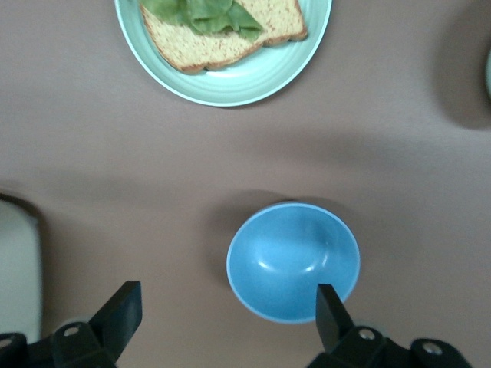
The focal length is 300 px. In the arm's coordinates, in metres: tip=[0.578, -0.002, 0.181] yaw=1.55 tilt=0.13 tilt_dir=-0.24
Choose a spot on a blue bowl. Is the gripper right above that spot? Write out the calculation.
Blue bowl: pixel (293, 261)
Spot straight below the gripper: (243, 206)
Gap right in the picture: about 0.057 m
Gap up in the picture: about -0.067 m
Picture right, in the arm's axes = (cos(yaw), sin(yaw)) = (cos(1.55), sin(1.55)) = (0.021, 1.000)
Picture up, in the arm's axes = (-sin(yaw), cos(yaw)) = (-1.000, 0.021)
Move = gap right * picture right + gap up * picture up = 0.057 * (0.021, 1.000) + (-0.067) * (-1.000, 0.021) = (0.068, 0.056) m
Target = tip + move = (0.578, -0.002) + (0.068, 0.056) = (0.646, 0.054) m
Length of the move = sqrt(0.068^2 + 0.056^2) = 0.088 m
Lined up (within 0.02 m)? 0.088 >= 0.02, so no
